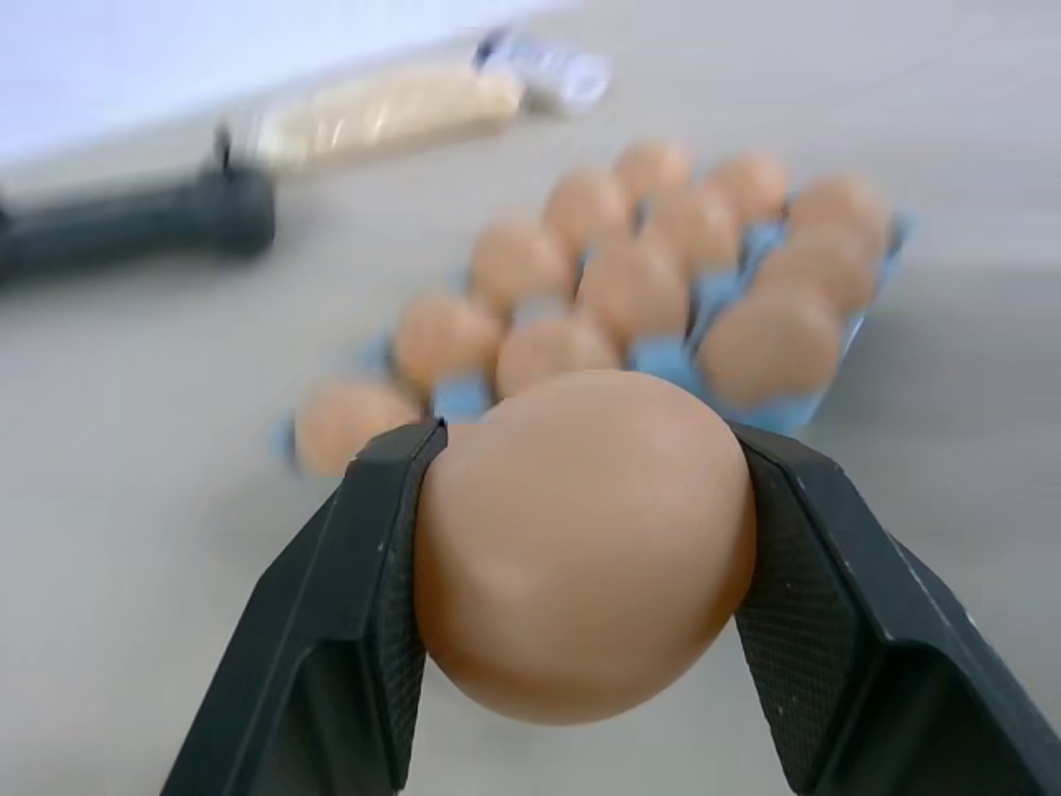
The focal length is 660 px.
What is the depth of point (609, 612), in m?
0.072
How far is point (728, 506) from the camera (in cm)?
7.9
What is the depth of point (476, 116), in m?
0.469
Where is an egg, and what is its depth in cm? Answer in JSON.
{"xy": [771, 347], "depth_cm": 19.6}
